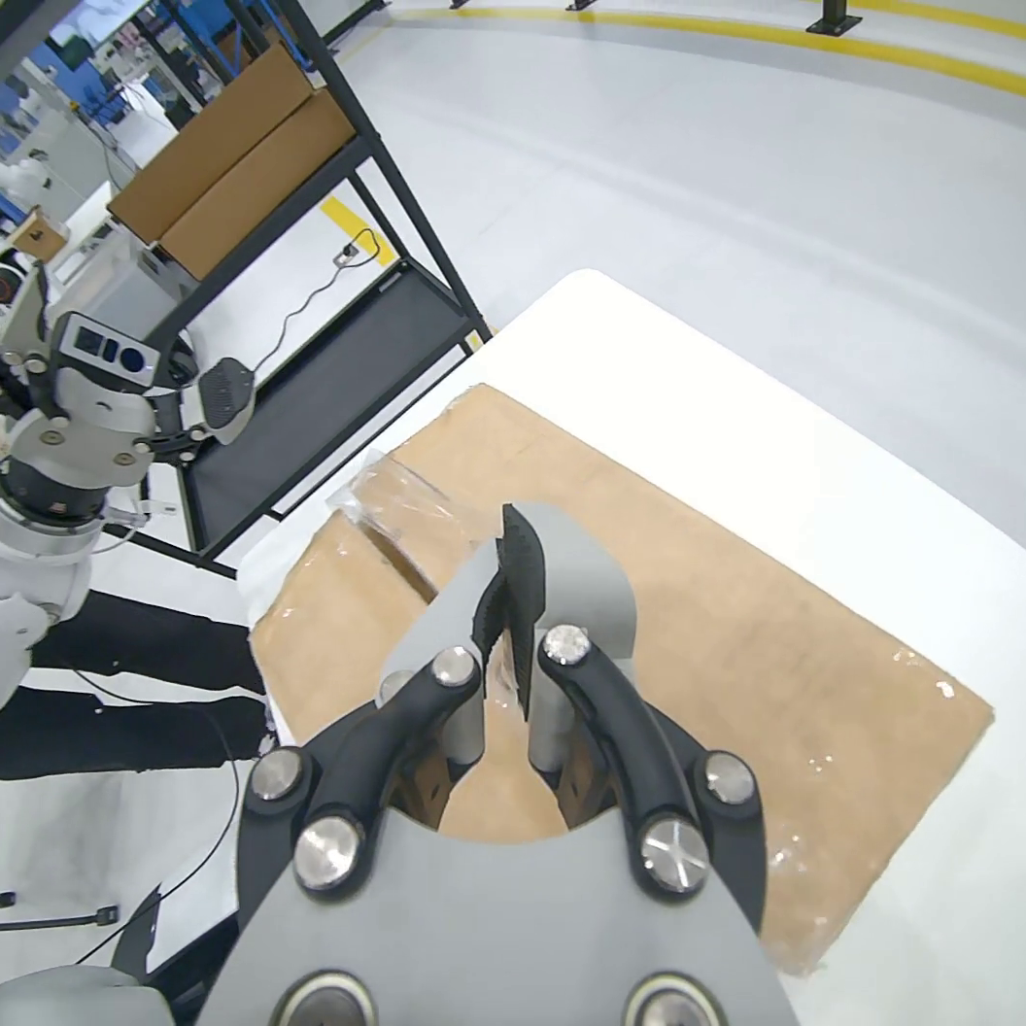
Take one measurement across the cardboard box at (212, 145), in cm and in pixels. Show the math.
True span ≈ 6.9 cm
Edge pixels: (190, 122), (232, 166)
Span in pixels = √((232 − 190)² + (166 − 122)²) = 61 px
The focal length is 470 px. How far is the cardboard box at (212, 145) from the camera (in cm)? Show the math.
Distance = focal length × true span / span in pixels = 470 × 6.9 / 61 = 53.2 cm
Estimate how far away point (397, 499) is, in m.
0.295
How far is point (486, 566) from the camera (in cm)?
11.5
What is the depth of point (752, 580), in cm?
20.5
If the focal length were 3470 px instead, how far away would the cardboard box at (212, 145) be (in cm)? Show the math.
Distance = focal length × true span / span in pixels = 3470 × 6.9 / 61 = 392.5 cm
